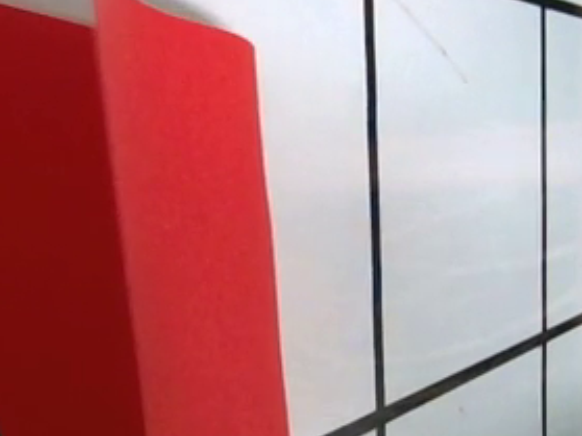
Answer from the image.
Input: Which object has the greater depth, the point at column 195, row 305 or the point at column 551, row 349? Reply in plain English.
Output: Of the point at column 195, row 305 and the point at column 551, row 349, the one sitting further away is the point at column 551, row 349.
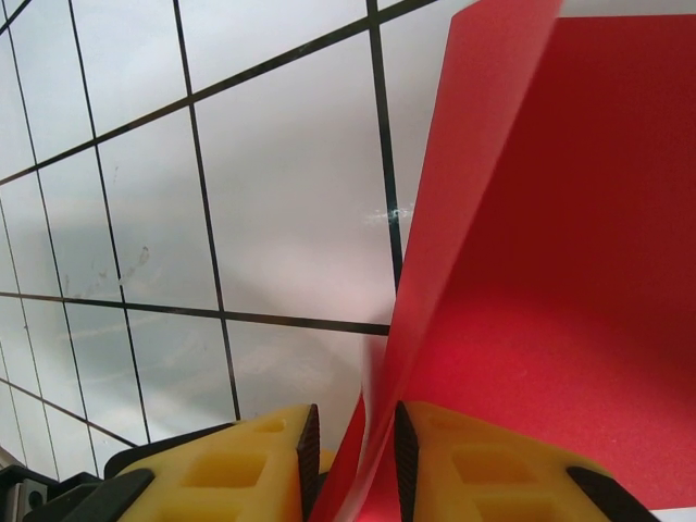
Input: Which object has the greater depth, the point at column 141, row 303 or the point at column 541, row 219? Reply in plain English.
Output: Of the point at column 141, row 303 and the point at column 541, row 219, the one sitting further away is the point at column 141, row 303.
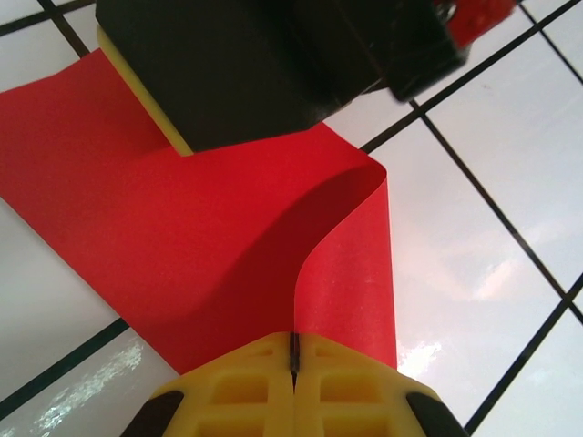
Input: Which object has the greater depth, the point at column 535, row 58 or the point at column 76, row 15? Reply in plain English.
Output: Of the point at column 535, row 58 and the point at column 76, row 15, the one sitting further away is the point at column 535, row 58.
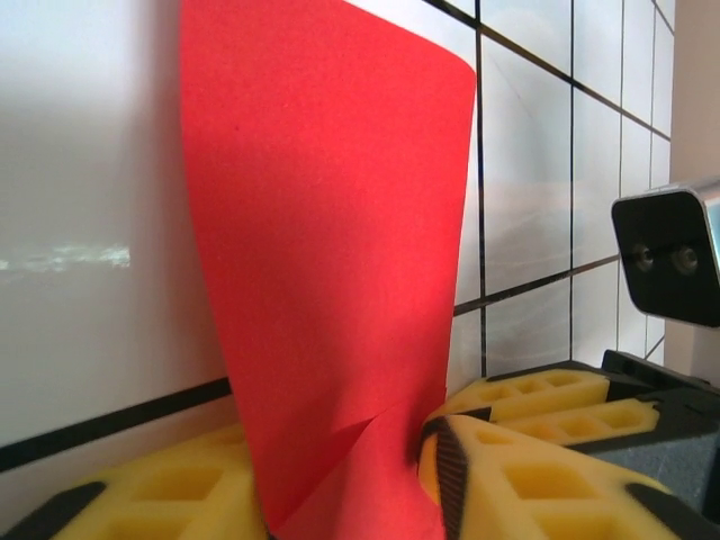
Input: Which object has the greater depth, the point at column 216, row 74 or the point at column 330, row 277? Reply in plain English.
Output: Of the point at column 216, row 74 and the point at column 330, row 277, the one sitting further away is the point at column 330, row 277.
